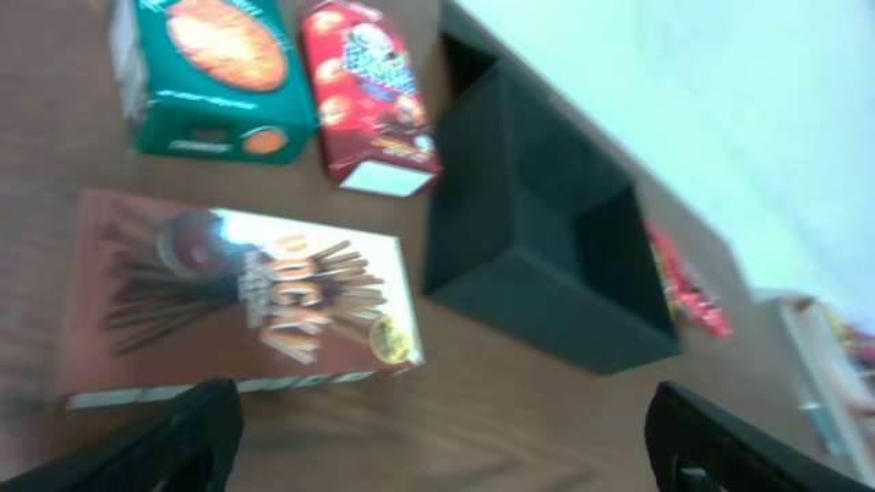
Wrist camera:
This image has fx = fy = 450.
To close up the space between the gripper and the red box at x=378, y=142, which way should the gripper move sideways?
Left.
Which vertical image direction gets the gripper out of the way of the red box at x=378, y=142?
Down.
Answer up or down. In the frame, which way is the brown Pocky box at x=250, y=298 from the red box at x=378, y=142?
Down.
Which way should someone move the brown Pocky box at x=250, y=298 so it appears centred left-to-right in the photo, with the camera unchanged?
Right.
